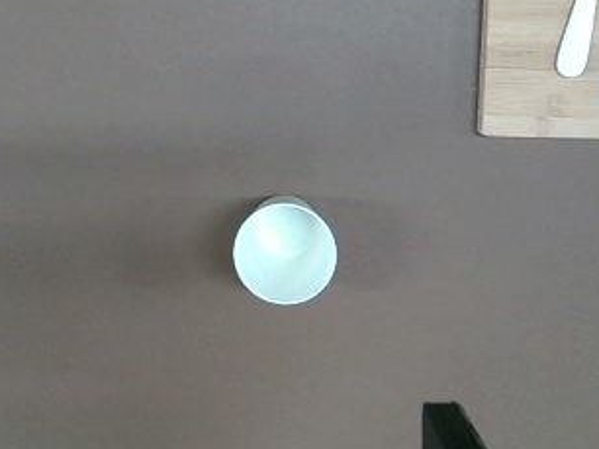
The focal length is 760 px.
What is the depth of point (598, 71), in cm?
60.0
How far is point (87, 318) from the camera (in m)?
0.656
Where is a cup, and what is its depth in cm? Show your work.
Location: (286, 244)
Endpoints: (250, 289), (321, 218)
Apparent size = sqrt((321 - 250)^2 + (289 - 218)^2) = 100 px
Real size ≈ 7.8 cm
Depth = focal length * real size / apparent size = 760 * 7.8 / 100 = 59.3 cm
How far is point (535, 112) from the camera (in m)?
0.606
